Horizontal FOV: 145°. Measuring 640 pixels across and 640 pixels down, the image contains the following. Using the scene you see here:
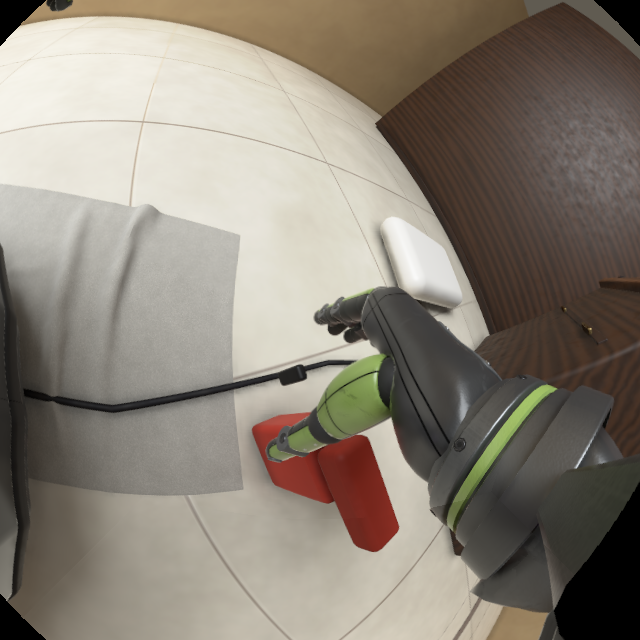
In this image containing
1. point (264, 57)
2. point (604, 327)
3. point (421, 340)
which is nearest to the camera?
point (421, 340)

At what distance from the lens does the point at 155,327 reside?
0.29 m

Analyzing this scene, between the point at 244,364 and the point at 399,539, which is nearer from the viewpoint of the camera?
the point at 244,364

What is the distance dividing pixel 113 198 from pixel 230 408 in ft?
1.29

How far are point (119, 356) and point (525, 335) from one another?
115.7cm

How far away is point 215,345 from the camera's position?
338mm

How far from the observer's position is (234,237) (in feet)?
1.38

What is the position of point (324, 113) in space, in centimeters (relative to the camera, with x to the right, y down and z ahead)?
(2.3, -107.0, 101.1)

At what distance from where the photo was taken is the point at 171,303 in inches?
12.39

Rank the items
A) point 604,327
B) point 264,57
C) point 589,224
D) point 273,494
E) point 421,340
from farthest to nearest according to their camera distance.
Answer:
point 264,57 → point 589,224 → point 604,327 → point 273,494 → point 421,340

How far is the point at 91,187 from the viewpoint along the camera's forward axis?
0.26m

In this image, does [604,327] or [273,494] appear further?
[604,327]

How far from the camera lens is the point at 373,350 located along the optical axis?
0.55m

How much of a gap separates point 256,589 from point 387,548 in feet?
0.98

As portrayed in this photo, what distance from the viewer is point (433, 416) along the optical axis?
6.8cm

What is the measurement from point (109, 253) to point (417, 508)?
2.607 ft

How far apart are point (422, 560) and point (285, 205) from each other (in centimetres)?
96.2

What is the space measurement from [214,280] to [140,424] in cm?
23.7

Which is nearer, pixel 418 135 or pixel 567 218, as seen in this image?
pixel 567 218

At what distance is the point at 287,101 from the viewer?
0.82 metres

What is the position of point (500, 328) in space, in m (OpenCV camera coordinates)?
(1.122, 0.053, 1.301)

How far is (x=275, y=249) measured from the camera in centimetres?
47.3

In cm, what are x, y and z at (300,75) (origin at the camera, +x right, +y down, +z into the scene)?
(-13.6, -170.0, 117.8)
